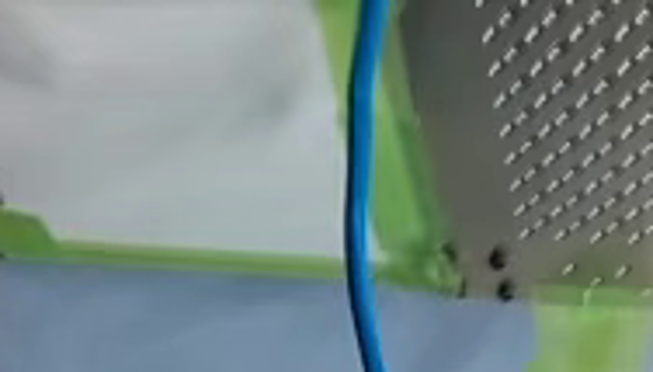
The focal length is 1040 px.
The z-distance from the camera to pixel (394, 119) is 543 millimetres.
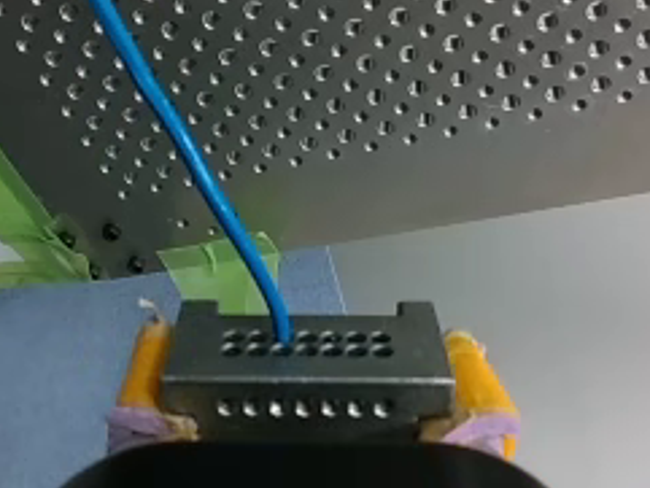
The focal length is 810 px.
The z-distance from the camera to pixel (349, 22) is 357 millimetres.
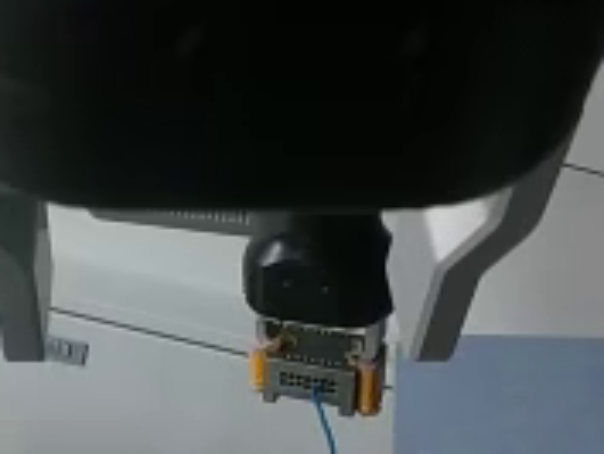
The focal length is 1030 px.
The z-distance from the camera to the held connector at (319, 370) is 501 millimetres.
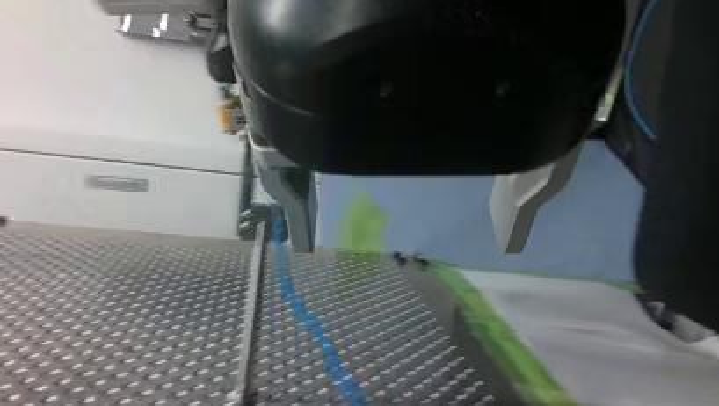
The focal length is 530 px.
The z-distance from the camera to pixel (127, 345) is 386 millimetres.
